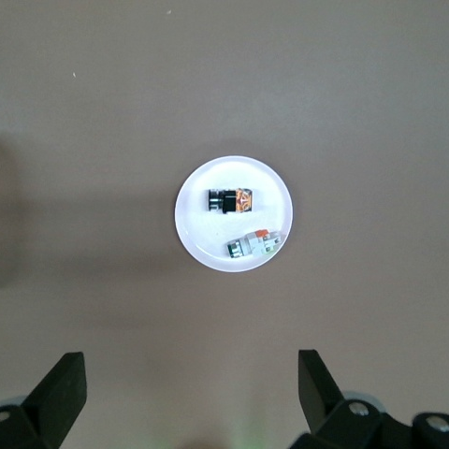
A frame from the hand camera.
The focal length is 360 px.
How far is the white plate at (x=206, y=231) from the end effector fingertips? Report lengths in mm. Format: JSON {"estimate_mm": 427}
